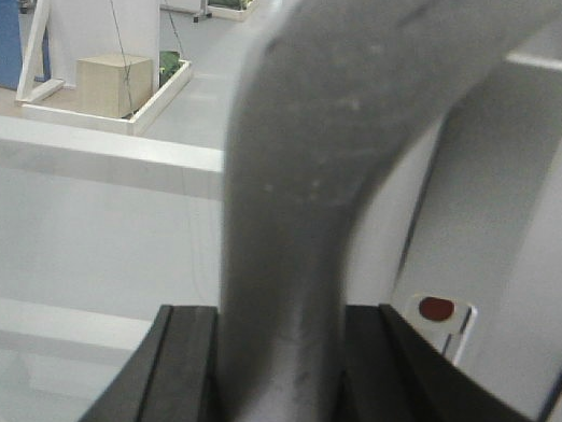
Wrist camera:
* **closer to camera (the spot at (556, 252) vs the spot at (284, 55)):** the spot at (284, 55)
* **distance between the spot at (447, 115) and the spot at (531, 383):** 0.125 metres
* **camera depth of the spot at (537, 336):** 0.216 metres
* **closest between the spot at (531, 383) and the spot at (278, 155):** the spot at (278, 155)
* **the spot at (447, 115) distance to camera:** 0.174 metres
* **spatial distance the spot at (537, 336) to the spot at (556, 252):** 0.038 metres
